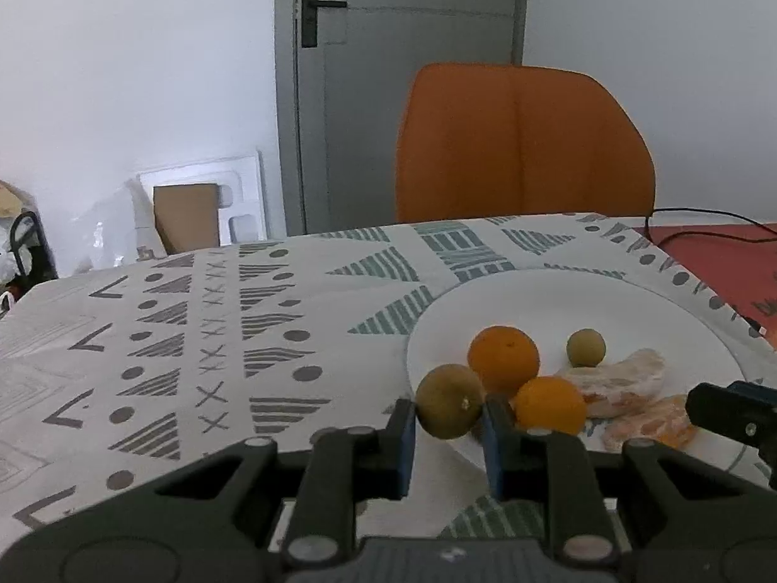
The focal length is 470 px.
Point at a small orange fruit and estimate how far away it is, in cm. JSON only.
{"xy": [552, 403], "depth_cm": 23.2}
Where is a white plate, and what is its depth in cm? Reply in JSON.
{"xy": [549, 304], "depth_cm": 32.9}
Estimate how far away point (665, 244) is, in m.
0.509
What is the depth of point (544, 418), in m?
0.229
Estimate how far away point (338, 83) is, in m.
1.430
